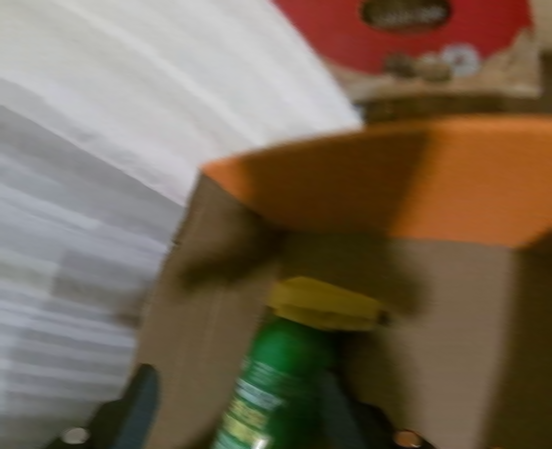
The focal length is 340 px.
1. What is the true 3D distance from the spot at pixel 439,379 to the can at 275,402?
3.7 in
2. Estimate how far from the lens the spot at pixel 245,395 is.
6.9 in
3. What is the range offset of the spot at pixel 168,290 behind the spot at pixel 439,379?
2.1 in
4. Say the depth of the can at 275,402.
6.6 in
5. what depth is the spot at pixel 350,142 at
5.6 in
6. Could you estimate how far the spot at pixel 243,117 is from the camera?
12.5 in
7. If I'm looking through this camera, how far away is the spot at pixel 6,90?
5.9 in
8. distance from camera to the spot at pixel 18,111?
6.5 in
